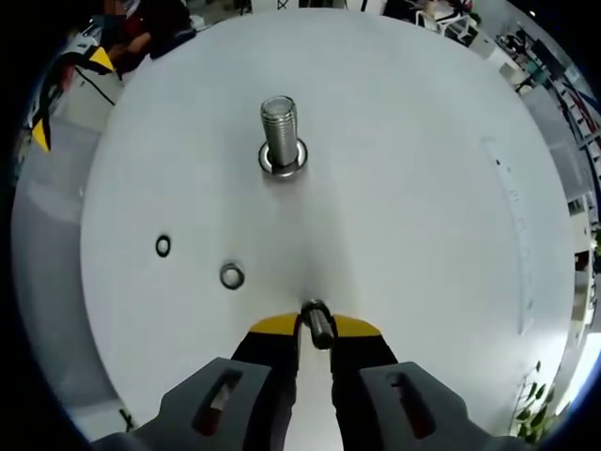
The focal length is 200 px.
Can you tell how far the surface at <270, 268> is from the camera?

~139 mm.

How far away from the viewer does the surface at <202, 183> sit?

~149 mm.

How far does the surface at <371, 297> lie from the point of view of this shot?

~138 mm.

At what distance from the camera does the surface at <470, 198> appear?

~158 mm.

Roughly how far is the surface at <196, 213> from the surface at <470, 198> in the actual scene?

~265 mm.

